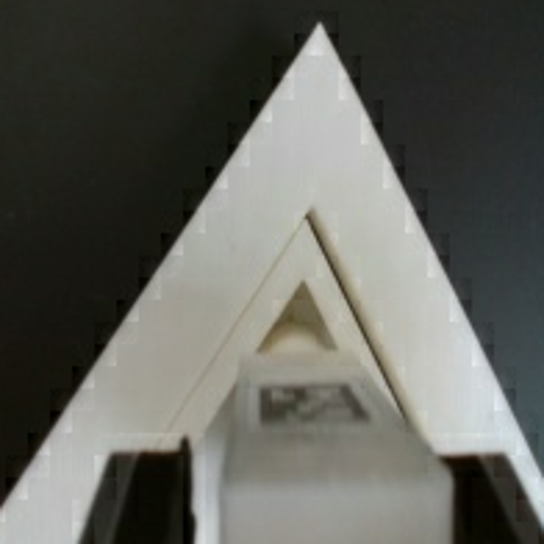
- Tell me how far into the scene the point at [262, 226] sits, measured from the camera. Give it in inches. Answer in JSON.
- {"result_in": 4.7}
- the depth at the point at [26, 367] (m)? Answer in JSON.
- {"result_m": 0.148}
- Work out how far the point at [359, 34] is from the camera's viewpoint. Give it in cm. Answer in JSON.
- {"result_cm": 14.7}
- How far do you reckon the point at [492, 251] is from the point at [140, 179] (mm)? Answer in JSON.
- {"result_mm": 121}
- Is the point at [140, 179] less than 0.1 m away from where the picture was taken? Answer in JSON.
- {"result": false}
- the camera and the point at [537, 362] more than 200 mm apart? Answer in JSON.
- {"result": false}
